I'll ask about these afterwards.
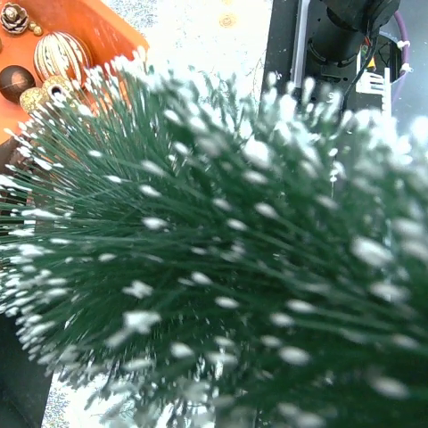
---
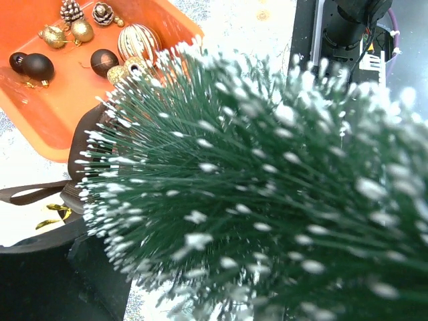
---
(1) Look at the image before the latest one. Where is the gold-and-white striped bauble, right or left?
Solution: Left.
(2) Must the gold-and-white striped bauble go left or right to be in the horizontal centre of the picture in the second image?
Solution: Right.
